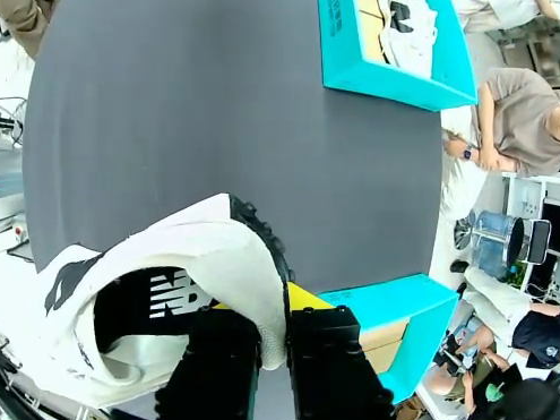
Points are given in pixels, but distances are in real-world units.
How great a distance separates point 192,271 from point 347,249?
412 mm

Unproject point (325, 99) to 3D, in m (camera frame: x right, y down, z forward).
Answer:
(0.083, -0.200, 0.393)

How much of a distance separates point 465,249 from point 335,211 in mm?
2080

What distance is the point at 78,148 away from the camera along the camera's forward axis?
0.310 m

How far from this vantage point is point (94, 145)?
318 mm

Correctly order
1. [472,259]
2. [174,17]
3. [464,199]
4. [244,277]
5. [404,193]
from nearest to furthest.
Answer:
[244,277] → [174,17] → [404,193] → [464,199] → [472,259]

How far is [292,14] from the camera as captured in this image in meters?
0.347

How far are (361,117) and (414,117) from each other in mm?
150

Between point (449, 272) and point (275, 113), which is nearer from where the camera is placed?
point (275, 113)

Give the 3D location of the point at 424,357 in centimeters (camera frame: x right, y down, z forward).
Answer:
(38.2, 39.4, 45.3)

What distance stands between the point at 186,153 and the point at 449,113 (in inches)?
40.39

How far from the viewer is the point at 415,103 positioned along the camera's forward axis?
1.373 ft

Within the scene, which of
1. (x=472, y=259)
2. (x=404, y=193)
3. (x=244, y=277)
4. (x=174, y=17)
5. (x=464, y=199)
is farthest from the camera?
(x=472, y=259)

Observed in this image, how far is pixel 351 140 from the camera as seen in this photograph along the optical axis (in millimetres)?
418

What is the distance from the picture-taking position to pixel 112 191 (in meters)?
0.342

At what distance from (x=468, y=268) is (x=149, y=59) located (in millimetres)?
2386

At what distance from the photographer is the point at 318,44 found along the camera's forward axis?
0.370 meters

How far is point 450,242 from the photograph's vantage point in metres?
1.633

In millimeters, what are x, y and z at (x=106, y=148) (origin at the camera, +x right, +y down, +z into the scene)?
(-304, -103, 326)

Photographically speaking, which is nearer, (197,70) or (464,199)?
(197,70)

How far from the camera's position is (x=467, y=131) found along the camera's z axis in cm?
80.5

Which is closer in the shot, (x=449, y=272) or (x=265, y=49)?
(x=265, y=49)

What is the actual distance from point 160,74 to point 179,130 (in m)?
0.114
